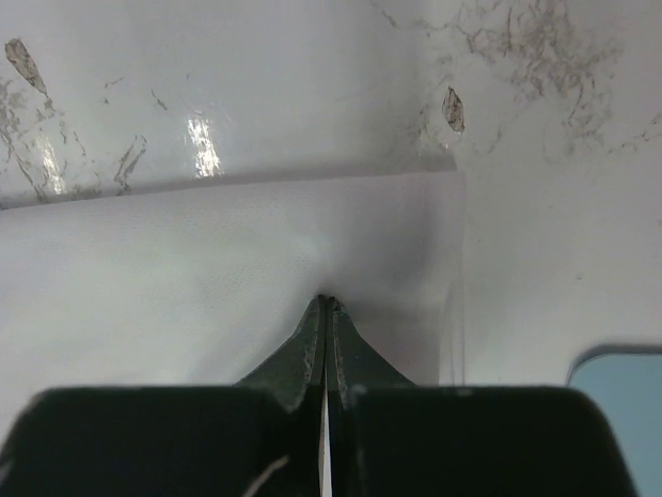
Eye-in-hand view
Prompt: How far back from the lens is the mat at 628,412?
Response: 6in

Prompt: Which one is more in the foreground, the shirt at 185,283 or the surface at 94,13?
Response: the surface at 94,13

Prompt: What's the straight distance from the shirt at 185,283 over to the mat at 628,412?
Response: 7in

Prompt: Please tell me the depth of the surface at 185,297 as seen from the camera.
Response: 6in

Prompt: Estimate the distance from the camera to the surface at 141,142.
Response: 5in

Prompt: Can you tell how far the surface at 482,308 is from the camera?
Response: 6in

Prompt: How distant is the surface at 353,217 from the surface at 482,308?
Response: 2in

